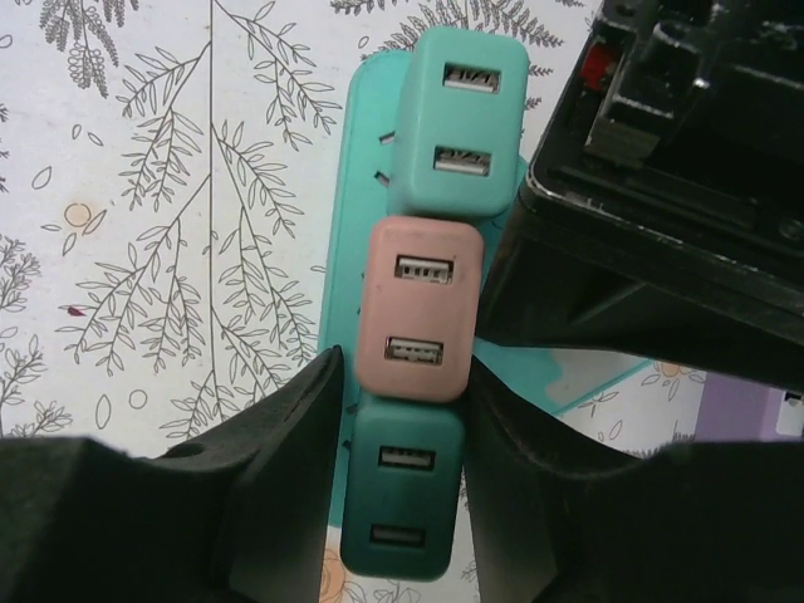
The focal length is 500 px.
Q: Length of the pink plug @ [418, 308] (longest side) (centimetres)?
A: About 4.1 centimetres.
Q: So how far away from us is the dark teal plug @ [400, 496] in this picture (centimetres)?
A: About 11.4 centimetres.
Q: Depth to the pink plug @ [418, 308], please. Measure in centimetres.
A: About 11.2 centimetres.
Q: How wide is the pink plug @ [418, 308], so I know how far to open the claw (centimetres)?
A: About 2.6 centimetres.
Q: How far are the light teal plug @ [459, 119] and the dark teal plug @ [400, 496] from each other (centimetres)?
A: About 8.6 centimetres.
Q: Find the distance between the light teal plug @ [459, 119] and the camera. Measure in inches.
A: About 4.3 inches.
